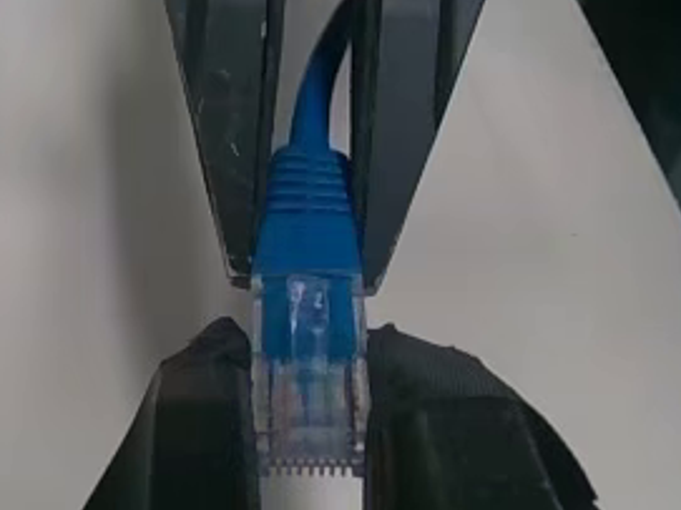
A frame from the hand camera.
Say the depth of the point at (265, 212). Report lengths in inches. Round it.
4 inches from the camera.
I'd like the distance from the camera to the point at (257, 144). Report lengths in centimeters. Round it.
11 centimeters from the camera.
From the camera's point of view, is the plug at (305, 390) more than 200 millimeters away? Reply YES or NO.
NO
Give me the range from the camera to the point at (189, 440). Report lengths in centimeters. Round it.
Close to 7 centimeters.
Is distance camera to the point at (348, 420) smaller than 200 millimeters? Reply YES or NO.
YES
